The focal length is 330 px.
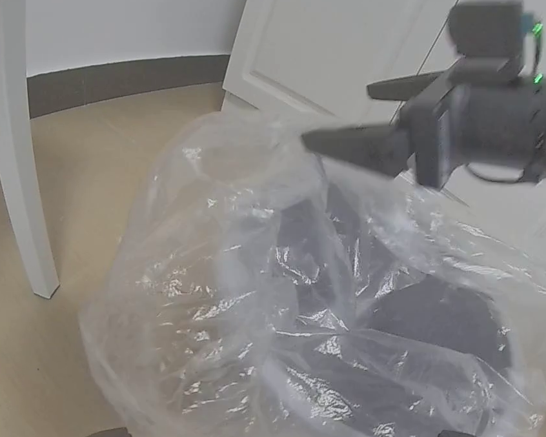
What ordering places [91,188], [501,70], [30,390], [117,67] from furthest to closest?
[117,67]
[91,188]
[30,390]
[501,70]

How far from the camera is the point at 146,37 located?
2.497 ft

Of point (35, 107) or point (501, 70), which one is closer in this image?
point (501, 70)

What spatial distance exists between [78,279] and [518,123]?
1.537 ft

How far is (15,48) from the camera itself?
199 millimetres

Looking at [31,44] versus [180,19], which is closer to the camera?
[31,44]

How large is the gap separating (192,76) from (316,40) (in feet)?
1.540

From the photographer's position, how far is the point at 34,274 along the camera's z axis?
0.332 meters

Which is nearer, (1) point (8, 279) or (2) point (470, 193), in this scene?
(1) point (8, 279)

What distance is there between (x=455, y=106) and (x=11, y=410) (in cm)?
44.4

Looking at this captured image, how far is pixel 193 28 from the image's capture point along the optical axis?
858 mm

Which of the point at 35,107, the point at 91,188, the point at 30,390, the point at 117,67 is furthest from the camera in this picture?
the point at 117,67

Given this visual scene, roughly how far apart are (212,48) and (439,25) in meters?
0.677

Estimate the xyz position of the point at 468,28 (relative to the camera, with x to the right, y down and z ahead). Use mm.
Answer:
(96, -99, 144)

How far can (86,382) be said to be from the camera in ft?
0.990

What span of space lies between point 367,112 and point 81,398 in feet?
2.108

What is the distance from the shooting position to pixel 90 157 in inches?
23.26

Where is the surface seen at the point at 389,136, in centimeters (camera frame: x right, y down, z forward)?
(5.9, -4.3, 16.7)

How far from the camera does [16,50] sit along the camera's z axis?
0.200 m

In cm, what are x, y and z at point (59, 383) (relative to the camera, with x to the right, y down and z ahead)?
(-22.9, 16.7, 28.8)

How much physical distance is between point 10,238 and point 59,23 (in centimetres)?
45.3

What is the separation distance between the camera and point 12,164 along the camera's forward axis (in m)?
0.248

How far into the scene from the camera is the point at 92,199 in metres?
0.512
